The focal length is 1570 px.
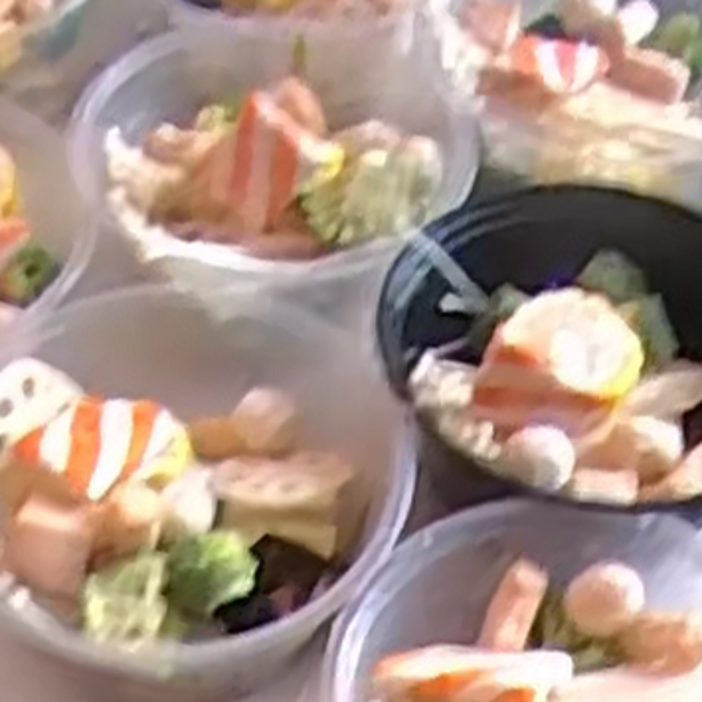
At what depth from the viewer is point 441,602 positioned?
56.6 centimetres

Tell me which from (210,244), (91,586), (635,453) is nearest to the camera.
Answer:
(91,586)

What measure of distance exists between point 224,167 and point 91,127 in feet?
0.20

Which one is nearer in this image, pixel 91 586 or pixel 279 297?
pixel 91 586

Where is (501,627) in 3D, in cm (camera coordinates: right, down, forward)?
(5.2, 9.5, 53.4)

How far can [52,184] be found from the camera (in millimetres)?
688

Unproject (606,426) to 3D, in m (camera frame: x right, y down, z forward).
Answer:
(0.097, 0.029, 0.596)

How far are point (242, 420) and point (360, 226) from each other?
10.8 centimetres

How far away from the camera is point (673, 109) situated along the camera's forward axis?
0.74 m

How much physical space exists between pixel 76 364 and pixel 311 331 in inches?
3.74

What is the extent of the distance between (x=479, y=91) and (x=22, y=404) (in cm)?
24.8

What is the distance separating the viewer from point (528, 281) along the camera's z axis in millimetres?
657

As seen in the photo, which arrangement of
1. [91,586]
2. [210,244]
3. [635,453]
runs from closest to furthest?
[91,586]
[635,453]
[210,244]

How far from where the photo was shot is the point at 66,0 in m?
0.76

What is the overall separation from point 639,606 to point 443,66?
271 mm

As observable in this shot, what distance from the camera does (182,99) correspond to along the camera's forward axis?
777 millimetres

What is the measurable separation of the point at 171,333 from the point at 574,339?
0.523 ft

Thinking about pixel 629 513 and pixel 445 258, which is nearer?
pixel 629 513

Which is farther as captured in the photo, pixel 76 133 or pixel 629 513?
pixel 76 133

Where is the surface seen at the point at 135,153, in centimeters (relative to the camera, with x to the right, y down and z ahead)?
(-9.3, -8.4, 68.3)

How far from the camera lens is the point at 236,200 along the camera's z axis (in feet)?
2.18

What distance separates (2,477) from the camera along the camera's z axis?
560mm

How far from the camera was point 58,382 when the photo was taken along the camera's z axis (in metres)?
0.59
